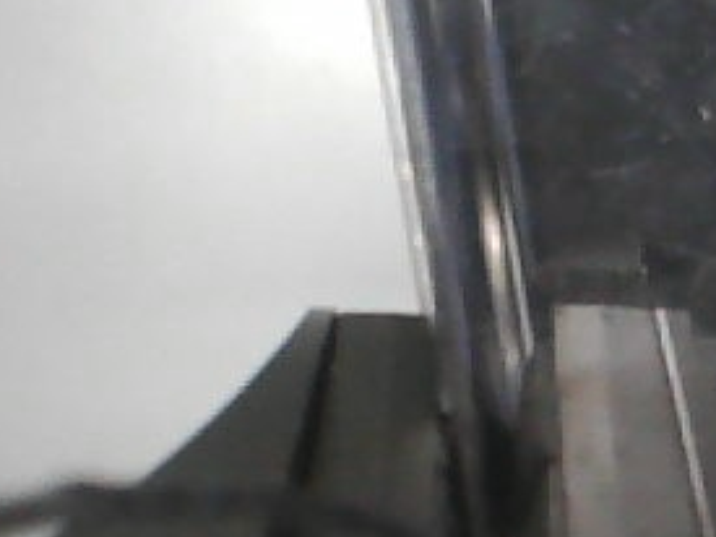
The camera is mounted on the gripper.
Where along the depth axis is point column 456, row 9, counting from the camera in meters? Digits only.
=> 0.137
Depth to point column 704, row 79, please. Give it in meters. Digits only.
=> 0.162
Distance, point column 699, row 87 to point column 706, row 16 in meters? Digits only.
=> 0.009
